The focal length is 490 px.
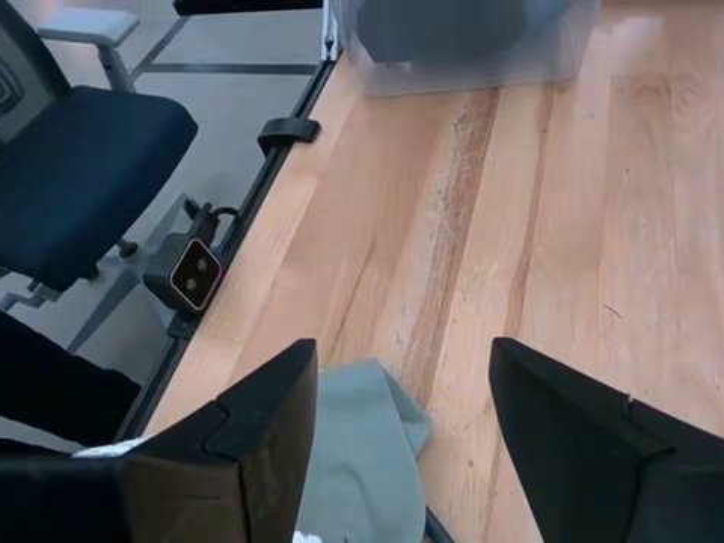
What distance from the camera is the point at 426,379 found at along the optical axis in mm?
317

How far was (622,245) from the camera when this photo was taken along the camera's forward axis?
0.35m

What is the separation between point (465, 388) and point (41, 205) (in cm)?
103.7

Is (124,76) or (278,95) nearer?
(124,76)

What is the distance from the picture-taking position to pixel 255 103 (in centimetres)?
208.1

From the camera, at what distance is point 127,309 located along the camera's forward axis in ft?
4.71

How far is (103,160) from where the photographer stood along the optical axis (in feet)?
3.43

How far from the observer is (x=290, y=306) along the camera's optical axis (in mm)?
370

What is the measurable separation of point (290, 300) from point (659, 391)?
250mm

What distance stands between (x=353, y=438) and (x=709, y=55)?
0.46m

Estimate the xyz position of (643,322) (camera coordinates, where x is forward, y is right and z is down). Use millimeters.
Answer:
(312, 179, 32)

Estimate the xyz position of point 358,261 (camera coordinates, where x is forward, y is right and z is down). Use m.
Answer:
(0.383, -0.003, -0.008)

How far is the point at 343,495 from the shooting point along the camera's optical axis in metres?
0.26

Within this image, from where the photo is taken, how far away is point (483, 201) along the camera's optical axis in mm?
393

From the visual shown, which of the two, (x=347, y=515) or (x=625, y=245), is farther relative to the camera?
(x=625, y=245)

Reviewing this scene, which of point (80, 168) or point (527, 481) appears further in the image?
point (80, 168)

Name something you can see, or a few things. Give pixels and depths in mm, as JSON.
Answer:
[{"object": "office chair", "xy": [38, 168], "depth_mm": 1088}, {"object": "grey-green cloth", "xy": [361, 439], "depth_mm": 278}]

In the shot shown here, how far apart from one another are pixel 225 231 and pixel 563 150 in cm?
29.9
